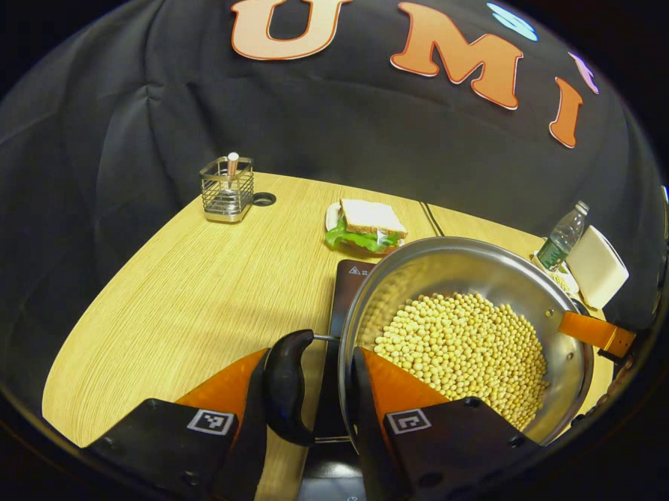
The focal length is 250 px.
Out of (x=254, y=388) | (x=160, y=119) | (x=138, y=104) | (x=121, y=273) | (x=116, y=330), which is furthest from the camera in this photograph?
(x=160, y=119)

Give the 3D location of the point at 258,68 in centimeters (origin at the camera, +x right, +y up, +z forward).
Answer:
(-17.5, 52.9, 42.2)

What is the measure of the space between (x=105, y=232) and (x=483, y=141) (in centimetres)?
101.1

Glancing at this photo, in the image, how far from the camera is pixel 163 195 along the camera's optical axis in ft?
1.968

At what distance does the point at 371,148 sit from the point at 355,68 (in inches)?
9.65

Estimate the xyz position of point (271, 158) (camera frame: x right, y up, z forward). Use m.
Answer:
(-0.172, 0.297, 0.618)

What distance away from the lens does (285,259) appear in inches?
14.01

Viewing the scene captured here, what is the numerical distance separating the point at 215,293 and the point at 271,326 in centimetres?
9.1

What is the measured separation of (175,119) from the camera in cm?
47.1

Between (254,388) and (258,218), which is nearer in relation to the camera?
(254,388)

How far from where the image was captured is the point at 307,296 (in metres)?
0.306

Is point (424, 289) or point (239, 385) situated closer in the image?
point (239, 385)

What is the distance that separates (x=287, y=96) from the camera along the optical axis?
48.4 centimetres

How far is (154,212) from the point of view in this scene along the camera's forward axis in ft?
1.904

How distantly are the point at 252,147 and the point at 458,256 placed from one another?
2.018ft

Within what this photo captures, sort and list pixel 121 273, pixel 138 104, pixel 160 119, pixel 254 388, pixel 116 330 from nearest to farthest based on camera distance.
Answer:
pixel 254 388 < pixel 116 330 < pixel 121 273 < pixel 138 104 < pixel 160 119

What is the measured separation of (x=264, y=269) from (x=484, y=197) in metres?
0.630

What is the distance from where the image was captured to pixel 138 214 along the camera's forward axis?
51.2 cm

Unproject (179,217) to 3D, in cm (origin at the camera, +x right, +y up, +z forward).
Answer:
(-29.7, 7.3, 39.2)

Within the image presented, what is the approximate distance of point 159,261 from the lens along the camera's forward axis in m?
0.292

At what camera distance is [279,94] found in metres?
0.480

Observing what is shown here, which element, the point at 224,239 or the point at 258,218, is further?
the point at 258,218

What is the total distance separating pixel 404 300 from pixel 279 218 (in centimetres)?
30.8
